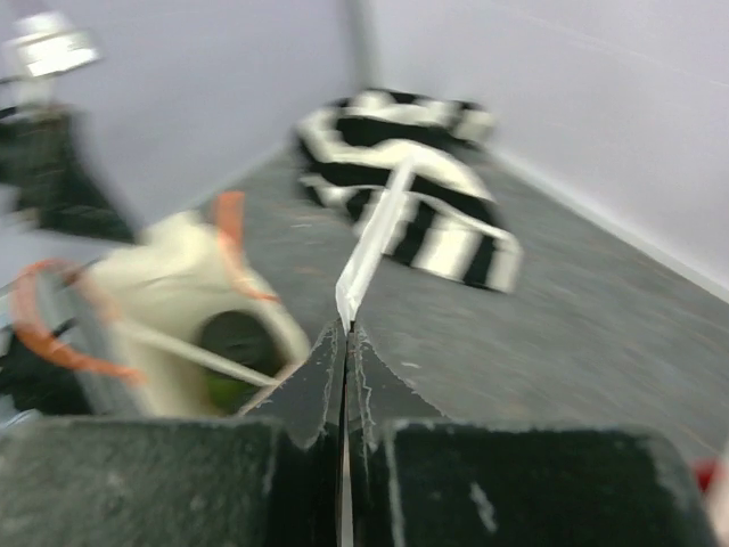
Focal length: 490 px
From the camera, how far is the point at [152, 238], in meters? ~0.475 m
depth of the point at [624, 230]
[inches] ~28.3 in
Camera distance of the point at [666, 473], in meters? ~0.033 m
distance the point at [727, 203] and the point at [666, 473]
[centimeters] ~69.8 cm
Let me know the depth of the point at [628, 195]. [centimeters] ~69.8 cm
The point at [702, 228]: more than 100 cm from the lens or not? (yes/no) no
